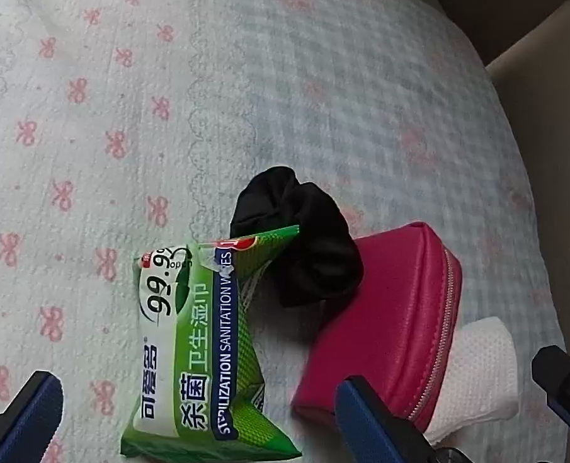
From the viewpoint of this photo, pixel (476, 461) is 9 in away.
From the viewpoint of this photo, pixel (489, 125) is 15 in away.
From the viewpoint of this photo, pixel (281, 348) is 8 in away.
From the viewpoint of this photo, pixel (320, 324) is 8 in away.
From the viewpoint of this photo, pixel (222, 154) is 8 in away.
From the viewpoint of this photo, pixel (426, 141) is 12 in away.
